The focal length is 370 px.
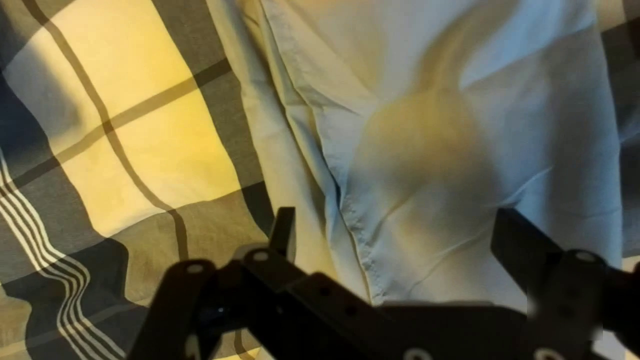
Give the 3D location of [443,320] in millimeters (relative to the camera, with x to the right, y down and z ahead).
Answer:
(30, 34, 90)

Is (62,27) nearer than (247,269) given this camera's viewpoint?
No

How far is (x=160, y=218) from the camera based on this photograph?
290mm

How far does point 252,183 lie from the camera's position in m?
0.25

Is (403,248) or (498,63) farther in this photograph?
(403,248)

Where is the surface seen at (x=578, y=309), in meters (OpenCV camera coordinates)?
(0.059, 0.030, 0.085)

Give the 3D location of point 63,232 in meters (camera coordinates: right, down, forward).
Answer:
(-0.227, 0.044, 0.322)

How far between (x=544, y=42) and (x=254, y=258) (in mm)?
170

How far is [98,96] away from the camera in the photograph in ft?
0.86

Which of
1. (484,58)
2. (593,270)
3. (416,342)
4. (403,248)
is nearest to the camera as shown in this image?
(416,342)

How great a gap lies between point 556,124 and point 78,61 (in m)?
0.30

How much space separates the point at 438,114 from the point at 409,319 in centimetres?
14.0

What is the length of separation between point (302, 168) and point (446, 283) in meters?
0.12

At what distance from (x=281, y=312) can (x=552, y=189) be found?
0.565 feet

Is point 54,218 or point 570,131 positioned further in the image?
point 54,218

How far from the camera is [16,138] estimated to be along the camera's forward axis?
30.0 centimetres

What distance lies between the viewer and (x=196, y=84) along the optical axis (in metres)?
0.24

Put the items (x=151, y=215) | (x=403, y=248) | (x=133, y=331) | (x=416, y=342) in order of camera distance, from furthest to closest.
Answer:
(x=133, y=331) > (x=151, y=215) > (x=403, y=248) > (x=416, y=342)

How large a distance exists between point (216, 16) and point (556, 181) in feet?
0.66

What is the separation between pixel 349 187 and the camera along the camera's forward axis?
0.22 meters

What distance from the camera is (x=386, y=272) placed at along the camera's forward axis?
8.96 inches

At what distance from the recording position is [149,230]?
0.978 feet

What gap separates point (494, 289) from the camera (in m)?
0.22
